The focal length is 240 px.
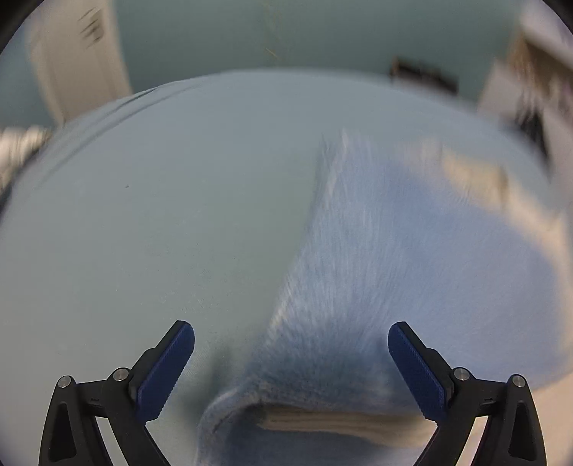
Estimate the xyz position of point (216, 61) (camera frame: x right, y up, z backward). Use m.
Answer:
(-0.426, 1.051, -1.099)

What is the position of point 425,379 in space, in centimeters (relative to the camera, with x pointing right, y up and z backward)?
(5.2, -5.3, -6.3)

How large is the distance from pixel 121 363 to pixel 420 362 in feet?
0.533

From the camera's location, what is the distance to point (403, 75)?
1048 mm

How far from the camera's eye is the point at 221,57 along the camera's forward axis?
1084mm

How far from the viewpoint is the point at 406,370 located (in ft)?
0.259

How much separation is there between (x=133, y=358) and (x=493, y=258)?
10.89 inches

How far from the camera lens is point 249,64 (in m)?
1.141

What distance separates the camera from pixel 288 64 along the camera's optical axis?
45.30 inches

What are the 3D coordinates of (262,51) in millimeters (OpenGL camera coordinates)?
(-149, 1079, -1076)

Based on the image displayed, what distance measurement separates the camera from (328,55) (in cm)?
108.9

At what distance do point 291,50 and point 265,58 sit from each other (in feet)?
0.545

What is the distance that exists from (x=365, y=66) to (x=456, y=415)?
1.599 metres

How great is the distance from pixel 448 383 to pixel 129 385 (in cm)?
10.8

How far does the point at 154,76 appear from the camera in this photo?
109.7cm

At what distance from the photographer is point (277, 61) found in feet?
3.720

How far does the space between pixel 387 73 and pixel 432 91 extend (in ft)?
1.012

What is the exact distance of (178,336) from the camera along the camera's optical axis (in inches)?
3.41
